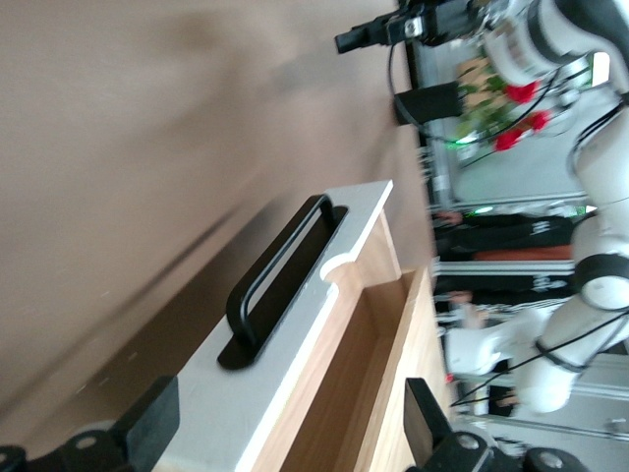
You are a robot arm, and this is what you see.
How far do the arm's fingertips sit from the handle at (252, 328)? No need to be exact. Write numbers in words.
three inches

